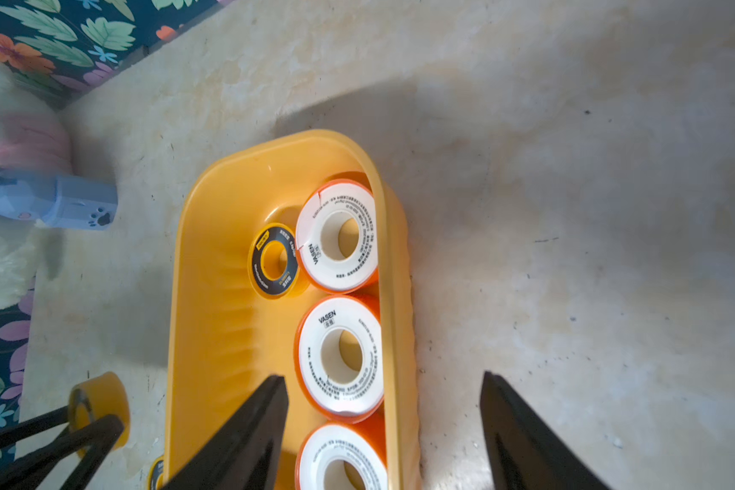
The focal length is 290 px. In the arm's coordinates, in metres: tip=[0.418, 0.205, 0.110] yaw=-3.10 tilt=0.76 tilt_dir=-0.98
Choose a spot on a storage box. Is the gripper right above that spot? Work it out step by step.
Storage box: pixel (200, 289)
Where the gripper would land: (441, 339)
Gap right in the image ≈ -0.168 m
Gap up in the image ≈ 0.027 m
Image right, in the arm's axes = (cos(yaw), sin(yaw)) = (cos(-3.10), sin(-3.10)) = (-0.999, -0.042)
Image up, in the arm's axes = (-sin(yaw), cos(yaw)) = (0.042, -0.999)
Move = gap right * image right + gap up * image up = -0.168 * (-0.999, -0.042) + 0.027 * (0.042, -0.999) = (0.169, -0.020) m
Goal = tip + move = (0.418, 0.205) + (0.169, -0.020) = (0.587, 0.185) m
Distance to move = sqrt(0.169^2 + (-0.020)^2) = 0.170 m
Lined up (within 0.02 m)? 0.170 >= 0.02, so no
